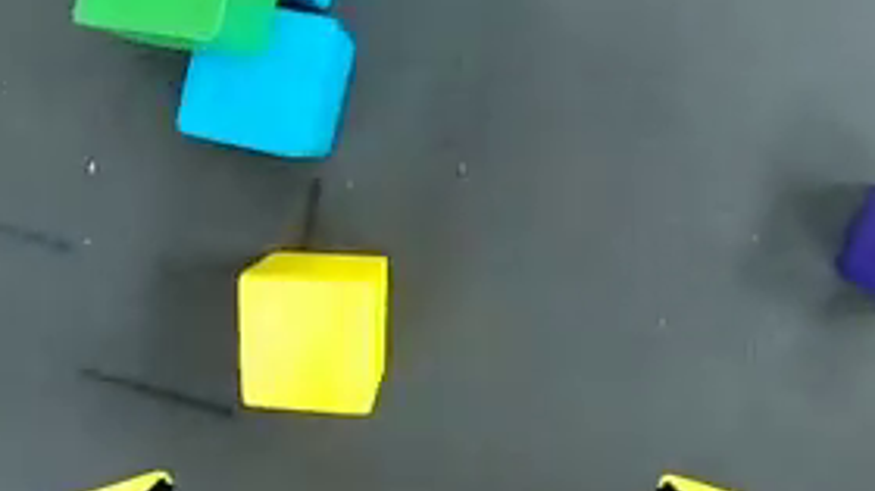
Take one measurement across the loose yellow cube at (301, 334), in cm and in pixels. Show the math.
Actual span: about 3.1 cm
Edges: (239, 334), (385, 334)
Span in pixels = 385 - 239 = 146 px
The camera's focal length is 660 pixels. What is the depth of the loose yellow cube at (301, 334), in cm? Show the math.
Depth = focal length * actual span / span in pixels = 660 * 3.1 / 146 = 14.0 cm
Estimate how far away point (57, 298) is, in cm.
17.4
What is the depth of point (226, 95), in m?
0.13
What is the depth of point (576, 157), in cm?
16.1
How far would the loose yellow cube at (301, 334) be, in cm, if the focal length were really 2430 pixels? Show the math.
Depth = focal length * actual span / span in pixels = 2430 * 3.1 / 146 = 51.6 cm
